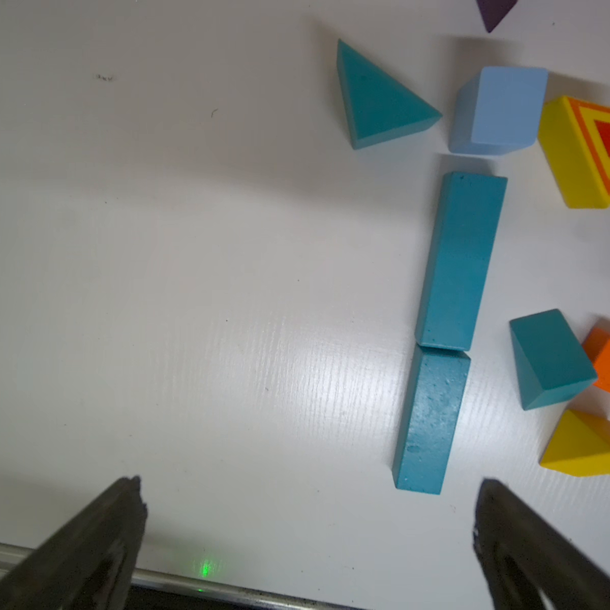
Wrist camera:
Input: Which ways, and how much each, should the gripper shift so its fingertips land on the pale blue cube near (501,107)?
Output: Head 3.4 inches right, 3.7 inches up and 4.4 inches forward.
